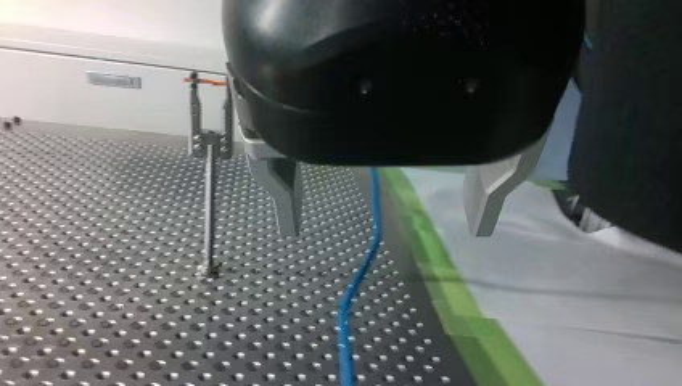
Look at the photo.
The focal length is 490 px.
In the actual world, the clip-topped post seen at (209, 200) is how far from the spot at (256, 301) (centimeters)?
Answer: Close to 9.1 cm.
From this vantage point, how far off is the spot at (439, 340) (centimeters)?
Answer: Roughly 37.9 cm.
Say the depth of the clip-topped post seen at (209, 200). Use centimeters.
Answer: It's 39.8 cm away.
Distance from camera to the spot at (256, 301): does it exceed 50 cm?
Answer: No.
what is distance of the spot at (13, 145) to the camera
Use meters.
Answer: The camera is 0.625 m from the spot at (13, 145).
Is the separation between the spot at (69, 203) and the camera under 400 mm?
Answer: No.
